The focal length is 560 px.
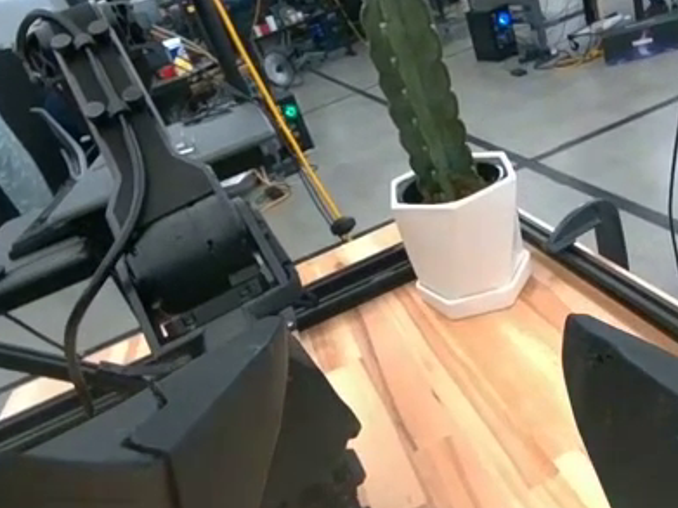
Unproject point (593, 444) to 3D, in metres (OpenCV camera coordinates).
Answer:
(0.043, 0.032, 0.092)

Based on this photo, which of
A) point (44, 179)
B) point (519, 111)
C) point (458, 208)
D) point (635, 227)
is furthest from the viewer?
point (44, 179)

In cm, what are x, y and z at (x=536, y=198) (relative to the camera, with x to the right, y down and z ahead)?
(96.0, -26.8, 265.0)

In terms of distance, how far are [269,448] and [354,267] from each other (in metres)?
0.659

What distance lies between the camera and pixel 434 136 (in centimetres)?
54.3

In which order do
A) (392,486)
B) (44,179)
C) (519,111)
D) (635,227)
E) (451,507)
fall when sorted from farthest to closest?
(44,179) → (519,111) → (635,227) → (392,486) → (451,507)

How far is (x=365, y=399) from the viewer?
1.807ft

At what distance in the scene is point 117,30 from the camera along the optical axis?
368 mm

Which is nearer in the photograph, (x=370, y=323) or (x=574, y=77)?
(x=370, y=323)

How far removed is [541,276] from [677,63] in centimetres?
375.0

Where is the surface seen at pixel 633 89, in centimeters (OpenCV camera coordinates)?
(187.6, -104.6, 340.7)

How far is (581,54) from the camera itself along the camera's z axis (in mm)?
4311

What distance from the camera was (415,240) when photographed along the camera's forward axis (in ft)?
1.899

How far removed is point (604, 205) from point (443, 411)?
31.3cm

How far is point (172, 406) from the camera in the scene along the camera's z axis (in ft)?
0.225

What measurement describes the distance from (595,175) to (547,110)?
3.886 ft

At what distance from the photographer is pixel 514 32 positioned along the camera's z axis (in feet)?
16.538

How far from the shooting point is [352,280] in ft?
2.412

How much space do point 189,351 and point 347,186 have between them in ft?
11.380

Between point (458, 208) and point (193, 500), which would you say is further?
point (458, 208)

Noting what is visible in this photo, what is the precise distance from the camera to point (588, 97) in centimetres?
354.6

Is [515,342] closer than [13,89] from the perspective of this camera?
Yes

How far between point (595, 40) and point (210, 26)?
12.624 ft
